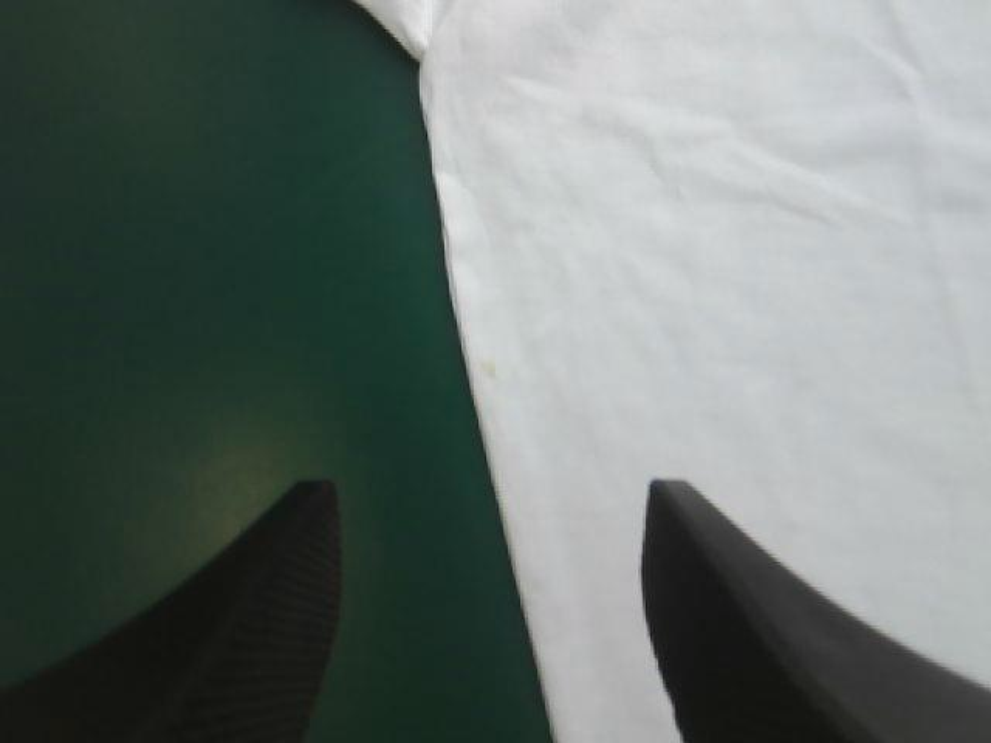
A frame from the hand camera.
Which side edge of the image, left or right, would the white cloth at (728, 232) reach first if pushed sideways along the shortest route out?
right

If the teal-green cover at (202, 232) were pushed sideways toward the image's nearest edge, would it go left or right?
left

